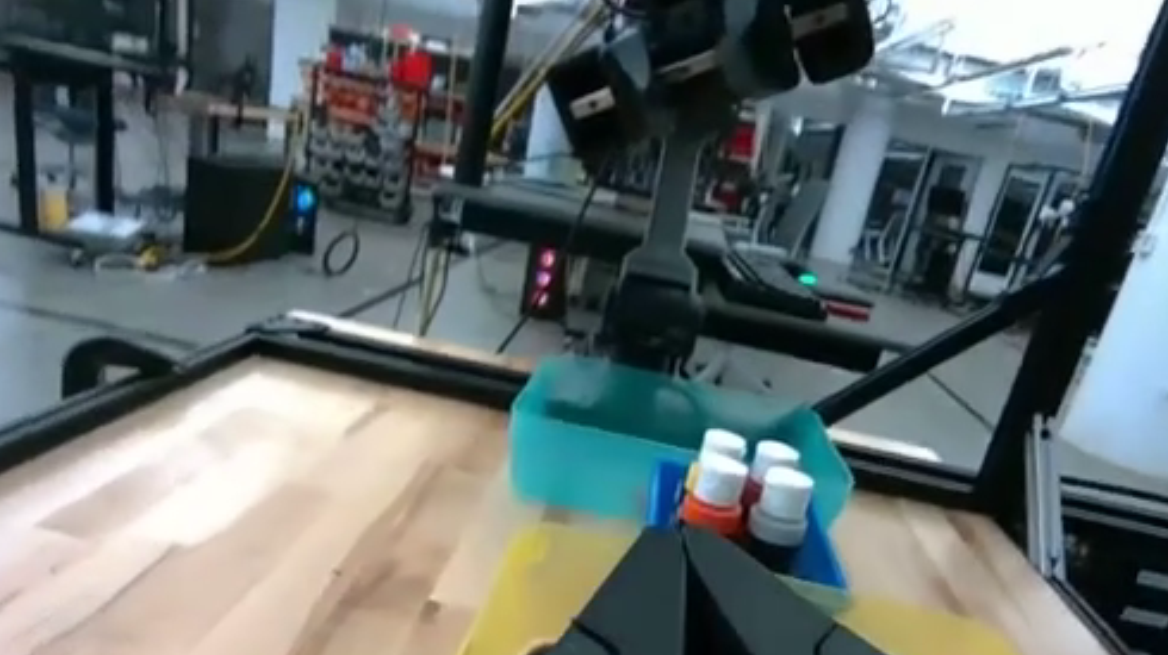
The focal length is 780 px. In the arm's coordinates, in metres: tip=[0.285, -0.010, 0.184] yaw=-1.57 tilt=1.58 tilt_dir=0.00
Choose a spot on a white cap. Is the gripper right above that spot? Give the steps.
White cap: pixel (723, 472)
Where the gripper would land: below the picture
Offset right in the picture ≈ 0.073 m
Offset up in the picture ≈ 0.299 m
Picture right, in the arm's axes = (cos(yaw), sin(yaw)) = (cos(-1.57), sin(-1.57)) = (0.001, -1.000)
Picture up, in the arm's axes = (-sin(yaw), cos(yaw)) = (1.000, 0.001)
Move = offset right × picture right + offset up × picture up = 0.073 × (0.001, -1.000) + 0.299 × (1.000, 0.001) = (0.299, -0.073) m
New position = tip + move = (0.285, -0.010) + (0.299, -0.073) = (0.584, -0.083) m
Length of the move = √(0.299² + (-0.073)²) = 0.308 m
Lined up (within 0.02 m)? 0.308 ≥ 0.02, so no
